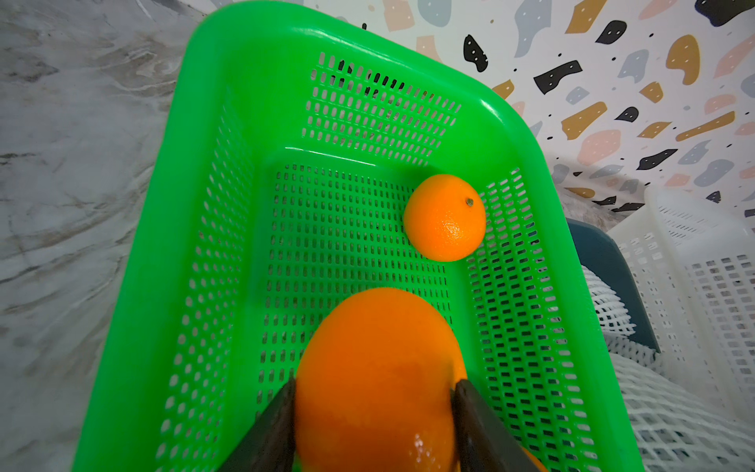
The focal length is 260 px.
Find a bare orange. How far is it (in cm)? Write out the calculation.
Position in the image: (444, 213)
Endpoints: (418, 186), (472, 252)
Apparent size = √((472 - 418)² + (252 - 186)²) = 85 px
Physical size ≈ 7.1 cm
Distance = focal length · physical size / apparent size = 260 · 7.1 / 85 = 21.7 cm
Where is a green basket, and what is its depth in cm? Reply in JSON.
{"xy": [315, 118], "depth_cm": 22.0}
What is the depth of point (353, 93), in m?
0.207
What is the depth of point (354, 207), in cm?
24.6
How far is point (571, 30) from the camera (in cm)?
26.0
